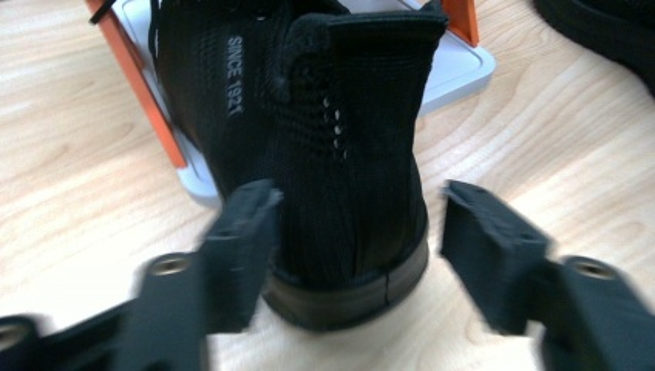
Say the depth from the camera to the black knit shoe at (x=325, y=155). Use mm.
129 mm
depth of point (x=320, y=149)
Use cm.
12.8 cm
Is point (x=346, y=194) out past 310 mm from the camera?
no
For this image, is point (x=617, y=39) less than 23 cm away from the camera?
no
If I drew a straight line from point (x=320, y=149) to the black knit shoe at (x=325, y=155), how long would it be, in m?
0.003 m
